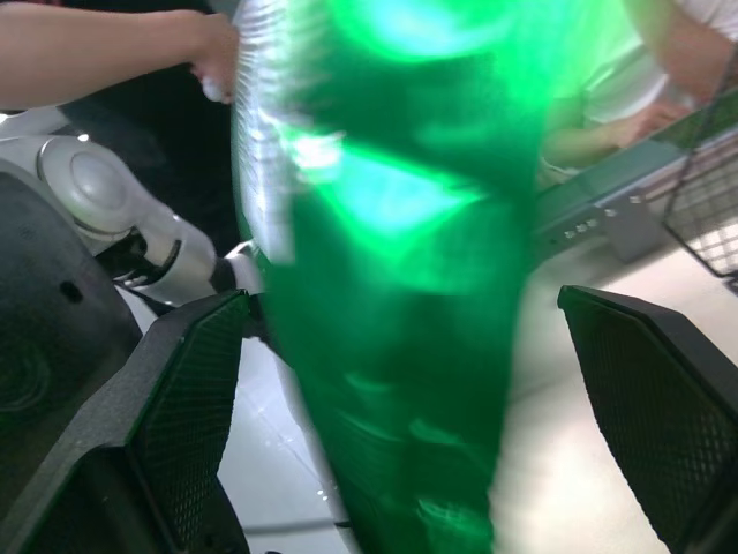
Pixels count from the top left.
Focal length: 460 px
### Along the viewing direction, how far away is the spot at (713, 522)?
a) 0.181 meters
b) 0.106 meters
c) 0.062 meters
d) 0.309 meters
c)

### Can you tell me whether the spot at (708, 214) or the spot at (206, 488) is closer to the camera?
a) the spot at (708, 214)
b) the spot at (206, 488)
b)

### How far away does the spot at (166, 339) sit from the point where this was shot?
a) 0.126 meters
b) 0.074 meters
b)

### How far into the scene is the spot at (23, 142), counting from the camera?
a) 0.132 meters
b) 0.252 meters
b)

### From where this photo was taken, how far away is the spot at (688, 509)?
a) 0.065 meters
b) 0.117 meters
a)

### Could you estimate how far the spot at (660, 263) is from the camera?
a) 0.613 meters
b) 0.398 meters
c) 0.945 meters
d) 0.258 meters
b)

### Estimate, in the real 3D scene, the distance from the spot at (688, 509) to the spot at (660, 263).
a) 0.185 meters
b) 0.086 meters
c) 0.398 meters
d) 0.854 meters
c)

